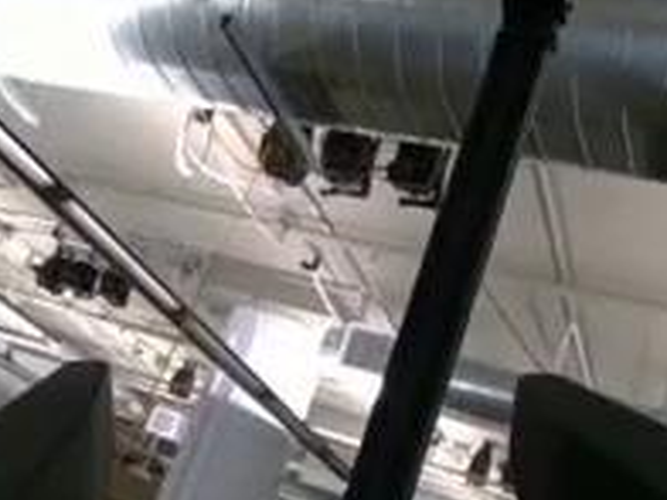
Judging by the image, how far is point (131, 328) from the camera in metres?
5.74

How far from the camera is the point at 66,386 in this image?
10.0 cm

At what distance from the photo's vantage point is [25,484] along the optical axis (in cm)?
8.0

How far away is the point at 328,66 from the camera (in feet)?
9.71

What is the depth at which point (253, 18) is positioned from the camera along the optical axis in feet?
9.52

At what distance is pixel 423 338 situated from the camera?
0.76 m
